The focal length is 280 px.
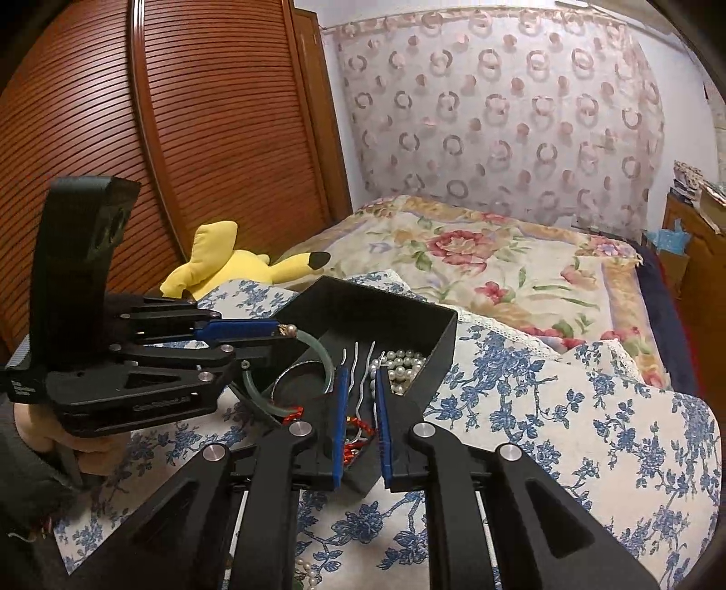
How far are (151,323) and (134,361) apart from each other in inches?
1.91

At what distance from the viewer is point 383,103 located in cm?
164.1

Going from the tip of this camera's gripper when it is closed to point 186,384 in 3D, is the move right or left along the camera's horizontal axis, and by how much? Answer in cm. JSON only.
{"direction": "left", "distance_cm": 7.3}

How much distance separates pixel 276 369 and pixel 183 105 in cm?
90.3

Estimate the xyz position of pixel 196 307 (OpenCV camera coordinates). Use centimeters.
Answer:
(-11.6, 0.1, 17.2)

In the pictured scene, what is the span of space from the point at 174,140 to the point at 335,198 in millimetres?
921

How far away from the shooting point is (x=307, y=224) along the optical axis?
1217mm

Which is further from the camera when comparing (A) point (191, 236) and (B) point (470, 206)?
(B) point (470, 206)

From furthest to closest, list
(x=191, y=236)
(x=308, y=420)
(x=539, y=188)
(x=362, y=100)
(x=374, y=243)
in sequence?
(x=362, y=100)
(x=539, y=188)
(x=374, y=243)
(x=191, y=236)
(x=308, y=420)

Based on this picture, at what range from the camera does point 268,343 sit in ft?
0.511

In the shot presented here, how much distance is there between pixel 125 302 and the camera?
0.438 ft

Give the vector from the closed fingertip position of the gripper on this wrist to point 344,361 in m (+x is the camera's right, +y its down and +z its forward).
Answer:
(-0.016, 0.011, 0.107)

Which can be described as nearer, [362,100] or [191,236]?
[191,236]

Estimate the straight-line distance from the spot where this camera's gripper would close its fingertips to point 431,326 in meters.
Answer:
0.090

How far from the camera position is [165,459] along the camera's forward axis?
0.567 ft

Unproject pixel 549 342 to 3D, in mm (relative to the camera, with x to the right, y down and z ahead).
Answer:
(420, 81, 522)

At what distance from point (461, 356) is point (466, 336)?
0.96 inches

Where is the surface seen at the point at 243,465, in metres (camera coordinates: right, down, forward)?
(-0.033, 0.045, 0.065)

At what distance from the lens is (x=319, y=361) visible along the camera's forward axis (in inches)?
9.51

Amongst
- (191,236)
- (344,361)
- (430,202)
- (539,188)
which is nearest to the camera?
(344,361)

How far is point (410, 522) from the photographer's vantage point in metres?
0.127

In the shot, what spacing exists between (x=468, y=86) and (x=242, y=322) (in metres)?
1.965

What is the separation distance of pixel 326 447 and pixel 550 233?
48.33 inches

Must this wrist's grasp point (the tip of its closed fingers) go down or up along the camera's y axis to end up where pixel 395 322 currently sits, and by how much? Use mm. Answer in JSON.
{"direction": "up", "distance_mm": 24}

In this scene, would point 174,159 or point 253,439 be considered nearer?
point 253,439

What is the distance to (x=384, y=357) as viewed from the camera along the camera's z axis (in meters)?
0.221

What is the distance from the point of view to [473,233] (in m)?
1.041
